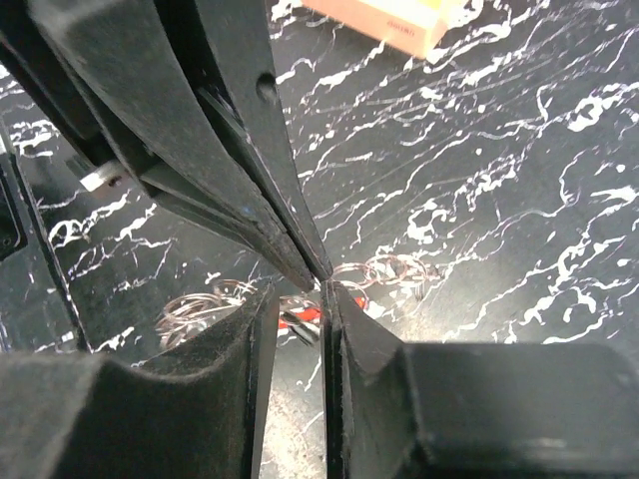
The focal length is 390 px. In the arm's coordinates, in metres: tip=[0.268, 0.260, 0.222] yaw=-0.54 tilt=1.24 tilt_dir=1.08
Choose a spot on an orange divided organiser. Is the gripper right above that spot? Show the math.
Orange divided organiser: at (411, 25)
Going straight down, the gripper lands at: (300, 289)
Gap right in the picture ≈ 0.085 m
Gap up in the picture ≈ 0.300 m
Picture right, in the arm's axes = (cos(yaw), sin(yaw)) = (cos(-0.54), sin(-0.54)) = (0.858, -0.514)
Picture up, in the arm's axes = (-sin(yaw), cos(yaw)) = (0.514, 0.858)
Move = gap right × picture right + gap up × picture up = 0.085 × (0.858, -0.514) + 0.300 × (0.514, 0.858) = (0.227, 0.214) m
Target = tip + move = (0.268, 0.260) + (0.227, 0.214) = (0.495, 0.474) m
Length of the move = √(0.227² + 0.214²) = 0.312 m
Lined up (within 0.02 m)? 0.312 ≥ 0.02, so no
